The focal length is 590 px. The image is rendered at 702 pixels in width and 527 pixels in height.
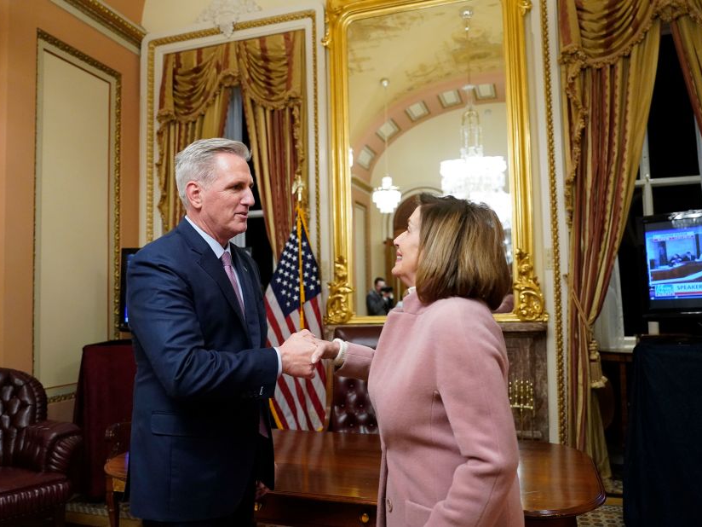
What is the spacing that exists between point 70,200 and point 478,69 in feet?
10.8

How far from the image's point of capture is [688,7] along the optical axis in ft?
13.1

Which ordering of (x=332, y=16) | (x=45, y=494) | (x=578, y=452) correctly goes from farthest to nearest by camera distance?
1. (x=332, y=16)
2. (x=45, y=494)
3. (x=578, y=452)

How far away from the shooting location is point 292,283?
4.58 m

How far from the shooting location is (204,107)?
5.12m

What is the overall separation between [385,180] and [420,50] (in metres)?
1.07

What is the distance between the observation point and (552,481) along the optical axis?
205cm

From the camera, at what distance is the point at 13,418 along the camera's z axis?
3.66 metres

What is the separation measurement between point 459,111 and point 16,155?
3211mm

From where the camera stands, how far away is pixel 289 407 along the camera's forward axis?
4363 millimetres

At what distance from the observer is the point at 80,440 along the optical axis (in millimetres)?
3511

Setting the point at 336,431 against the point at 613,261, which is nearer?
the point at 336,431

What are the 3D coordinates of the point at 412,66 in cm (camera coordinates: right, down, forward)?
(49, -158, 472)

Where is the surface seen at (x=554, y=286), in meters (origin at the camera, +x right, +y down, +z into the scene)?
(1.45, 0.16, 4.21)

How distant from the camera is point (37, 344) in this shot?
167 inches

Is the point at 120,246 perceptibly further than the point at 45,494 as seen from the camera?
Yes

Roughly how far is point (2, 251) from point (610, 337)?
4448 millimetres

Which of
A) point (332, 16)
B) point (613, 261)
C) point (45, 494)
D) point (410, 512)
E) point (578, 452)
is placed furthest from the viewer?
point (332, 16)

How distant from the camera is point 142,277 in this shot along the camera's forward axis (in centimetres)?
173

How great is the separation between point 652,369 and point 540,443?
77 cm

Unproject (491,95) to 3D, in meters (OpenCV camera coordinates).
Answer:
(1.05, -1.25, 4.40)

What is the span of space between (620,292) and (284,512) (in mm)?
3498

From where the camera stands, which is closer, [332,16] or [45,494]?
[45,494]
